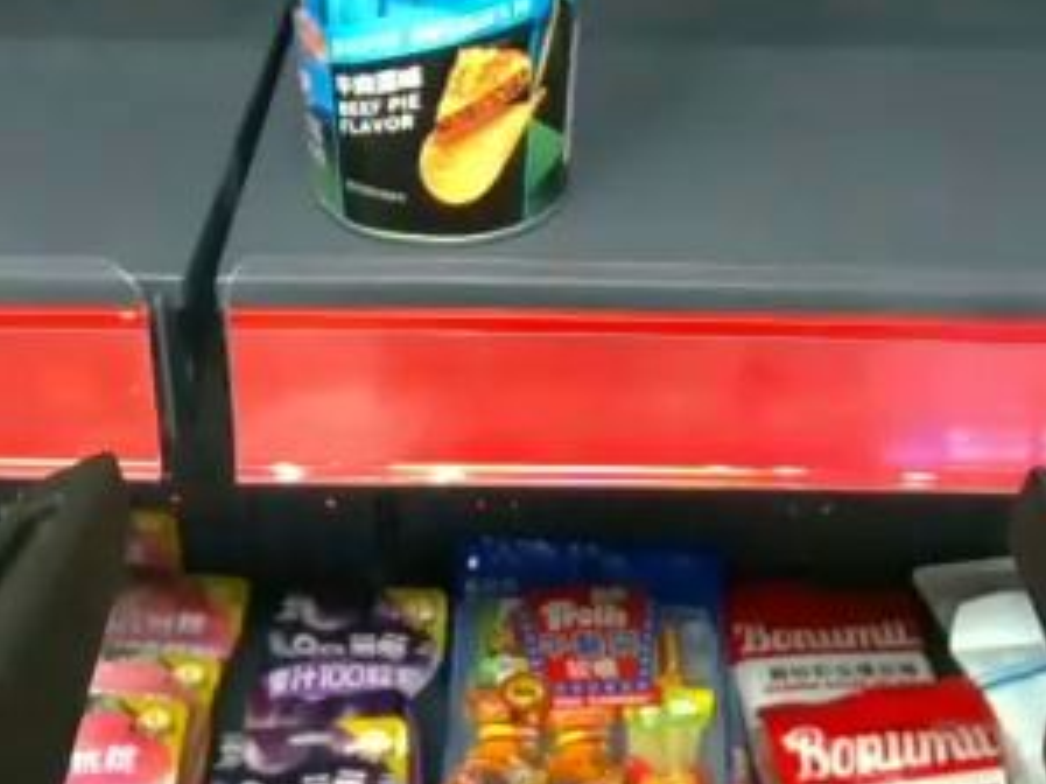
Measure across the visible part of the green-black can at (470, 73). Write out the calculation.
Real size ≈ 5.7 cm
Opposite edges: (302, 73), (571, 73)
Size in the image = 571 - 302 = 269 px
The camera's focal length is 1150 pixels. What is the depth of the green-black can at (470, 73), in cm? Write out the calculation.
Distance = focal length × real size / size in the image = 1150 × 5.7 / 269 = 24.4 cm
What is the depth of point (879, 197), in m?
0.276
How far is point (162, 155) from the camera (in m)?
0.281
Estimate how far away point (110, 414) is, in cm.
24.9
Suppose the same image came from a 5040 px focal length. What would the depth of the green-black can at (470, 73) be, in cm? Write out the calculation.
Distance = focal length × real size / size in the image = 5040 × 5.7 / 269 = 106.8 cm
